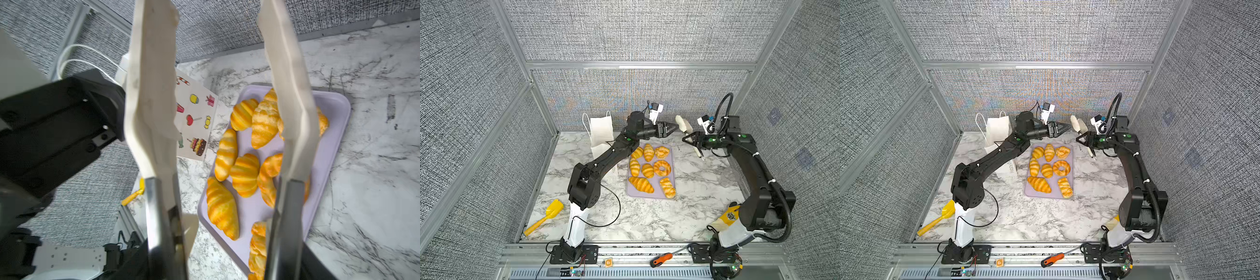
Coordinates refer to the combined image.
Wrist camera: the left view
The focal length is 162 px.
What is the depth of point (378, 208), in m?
0.240
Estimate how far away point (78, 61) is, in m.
0.635
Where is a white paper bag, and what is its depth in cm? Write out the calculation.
Pixel: (196, 115)
Opposite edges: (194, 159), (196, 81)
Apparent size = √((196 - 194)² + (159 - 81)²) = 78 px
Actual size ≈ 22.0 cm
Distance from the camera = focal length × actual size / apparent size = 162 × 22.0 / 78 = 45.7 cm
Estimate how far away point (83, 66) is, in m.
0.647
